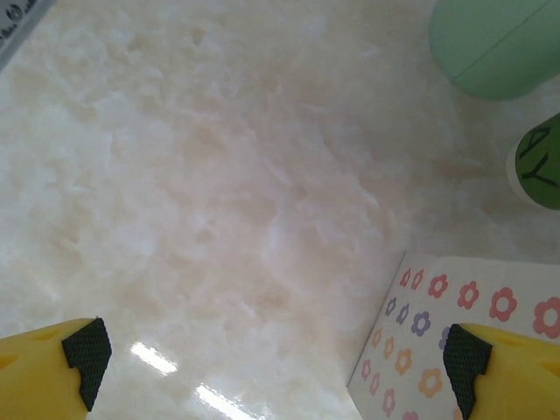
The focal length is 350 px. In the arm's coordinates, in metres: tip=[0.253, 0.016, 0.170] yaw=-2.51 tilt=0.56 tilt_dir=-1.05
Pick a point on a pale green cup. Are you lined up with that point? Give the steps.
Pale green cup: pixel (494, 44)
Going straight down, the gripper lands at: (261, 281)
Offset right in the picture ≈ 0.147 m
Offset up in the picture ≈ 0.157 m
Picture right, in the arm's axes = (cos(yaw), sin(yaw)) = (cos(-2.51), sin(-2.51)) = (-0.807, -0.590)
Picture up, in the arm's axes = (-sin(yaw), cos(yaw)) = (0.590, -0.807)
Move = offset right × picture right + offset up × picture up = 0.147 × (-0.807, -0.590) + 0.157 × (0.590, -0.807) = (-0.026, -0.213) m
New position = tip + move = (0.253, 0.016) + (-0.026, -0.213) = (0.227, -0.197) m
Length of the move = √((-0.026)² + (-0.213)²) = 0.215 m
Lined up (within 0.02 m)? 0.215 ≥ 0.02, so no
